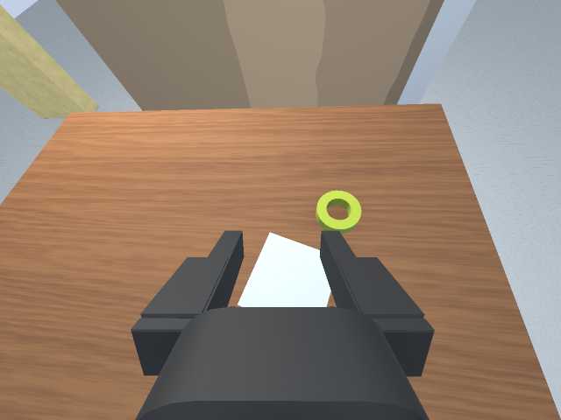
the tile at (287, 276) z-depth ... 257 mm
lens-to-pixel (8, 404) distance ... 228 mm
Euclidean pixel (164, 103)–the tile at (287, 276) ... 671 mm
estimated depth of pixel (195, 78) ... 561 mm
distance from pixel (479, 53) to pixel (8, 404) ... 3012 mm
